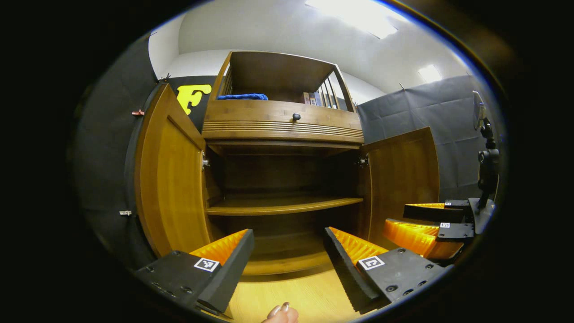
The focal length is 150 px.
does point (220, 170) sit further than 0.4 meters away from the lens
Yes.

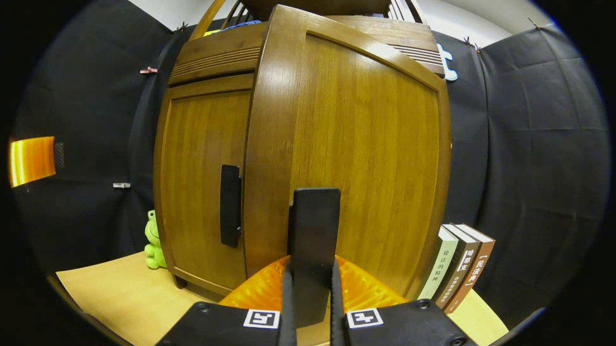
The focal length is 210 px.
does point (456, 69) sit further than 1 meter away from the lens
No.

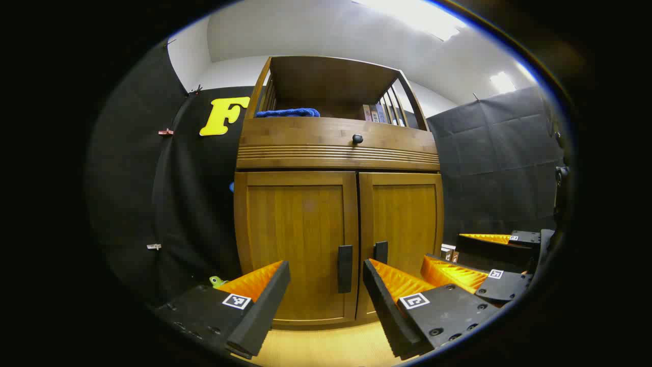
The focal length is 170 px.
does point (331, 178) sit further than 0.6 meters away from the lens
No.

